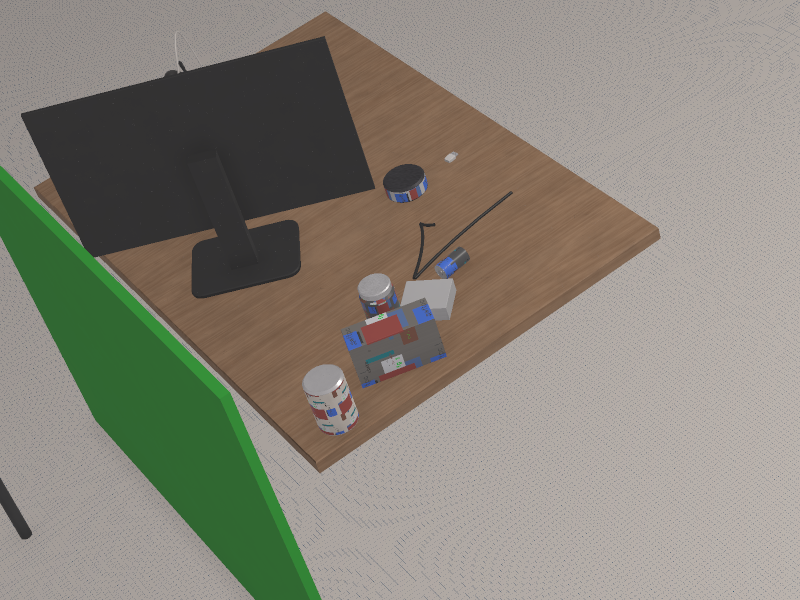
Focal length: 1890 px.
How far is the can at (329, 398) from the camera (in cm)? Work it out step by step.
Real span ≈ 12.4 cm
Opposite edges: (317, 366), (343, 432)
Span in the image = √((343 - 317)² + (432 - 366)²) = 71 px
Depth = focal length · real span / span in the image = 1890 · 12.4 / 71 = 330.1 cm
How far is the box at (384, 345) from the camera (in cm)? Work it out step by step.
Real span ≈ 15.8 cm
Opposite edges: (352, 358), (436, 326)
Span in the image = √((436 - 352)² + (358 - 326)²) = 90 px
Depth = focal length · real span / span in the image = 1890 · 15.8 / 90 = 331.8 cm
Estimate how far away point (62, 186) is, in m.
3.56
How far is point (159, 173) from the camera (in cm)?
355.7
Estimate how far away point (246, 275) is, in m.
3.67
